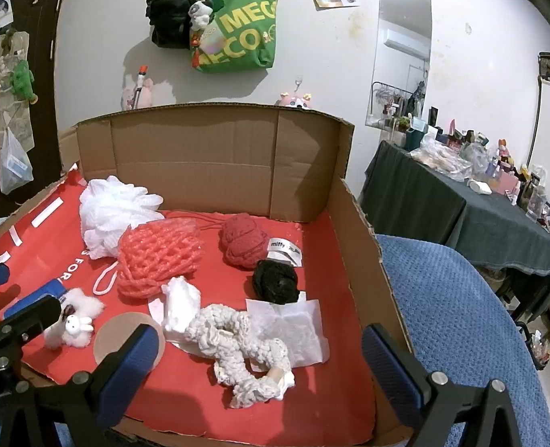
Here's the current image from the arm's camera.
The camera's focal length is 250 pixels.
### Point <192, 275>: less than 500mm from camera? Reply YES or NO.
YES.

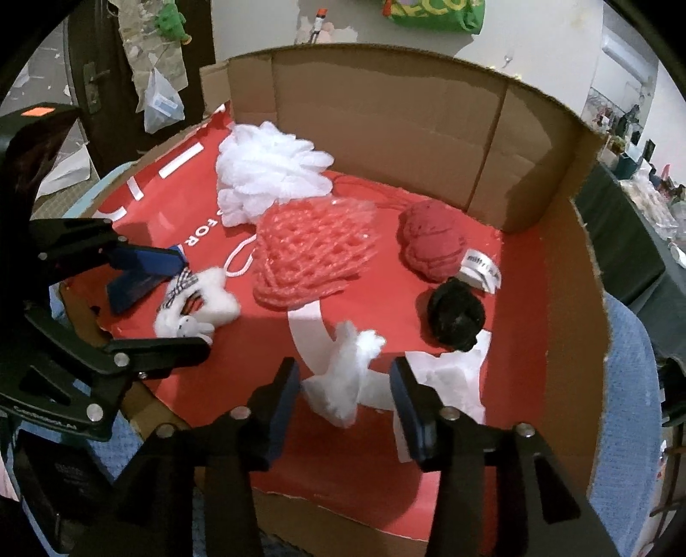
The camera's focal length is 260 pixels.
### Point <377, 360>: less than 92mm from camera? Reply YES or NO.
NO.

